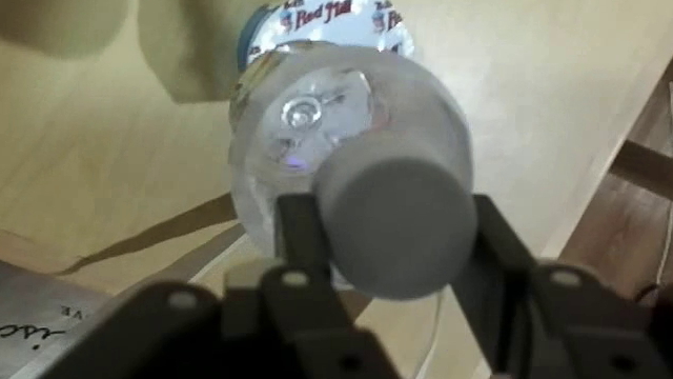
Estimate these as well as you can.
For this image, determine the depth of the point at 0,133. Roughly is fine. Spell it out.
forty-five centimetres

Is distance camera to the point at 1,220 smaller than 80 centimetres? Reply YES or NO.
YES

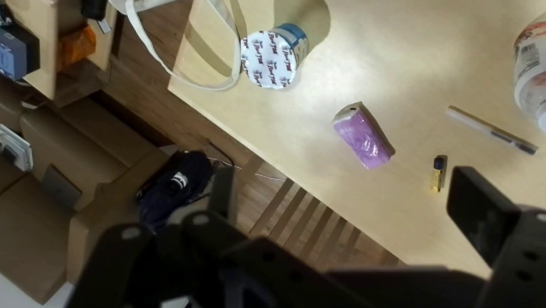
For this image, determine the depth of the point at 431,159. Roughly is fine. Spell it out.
sixty-eight centimetres

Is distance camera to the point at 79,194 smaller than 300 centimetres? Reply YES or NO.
YES

